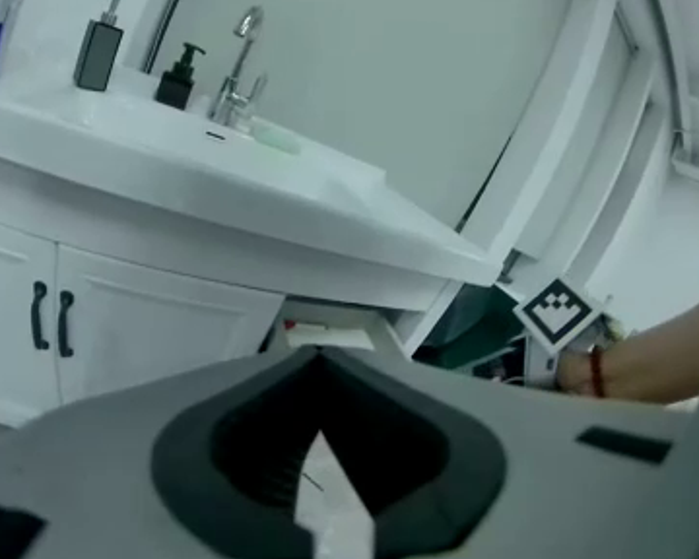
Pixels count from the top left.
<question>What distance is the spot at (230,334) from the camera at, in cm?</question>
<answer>about 41 cm</answer>
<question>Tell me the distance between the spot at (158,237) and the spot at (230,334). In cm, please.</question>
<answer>about 18 cm</answer>
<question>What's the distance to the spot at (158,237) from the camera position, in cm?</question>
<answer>about 28 cm</answer>
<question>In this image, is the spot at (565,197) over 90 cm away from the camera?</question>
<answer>yes</answer>
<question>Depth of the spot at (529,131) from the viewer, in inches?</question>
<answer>about 48 in</answer>
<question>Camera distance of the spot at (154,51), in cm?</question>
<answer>about 54 cm</answer>
